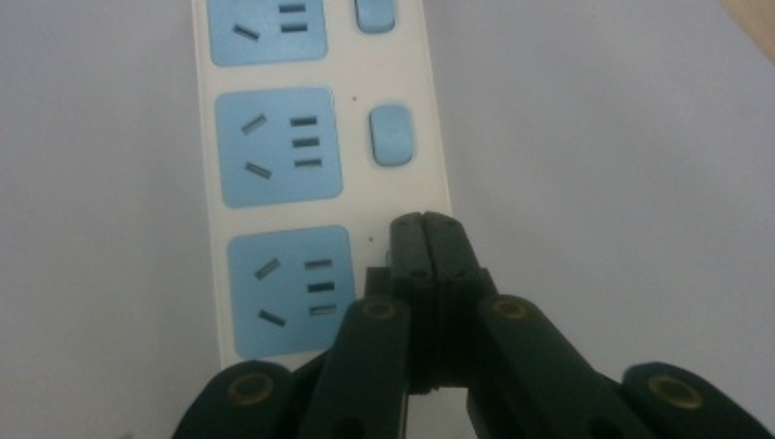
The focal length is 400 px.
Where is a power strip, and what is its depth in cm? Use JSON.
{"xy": [320, 134], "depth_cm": 11.7}
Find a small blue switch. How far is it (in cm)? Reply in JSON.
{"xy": [392, 132], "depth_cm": 11.8}
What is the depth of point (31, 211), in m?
0.14
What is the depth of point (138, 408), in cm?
13.3
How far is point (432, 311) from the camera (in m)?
0.08
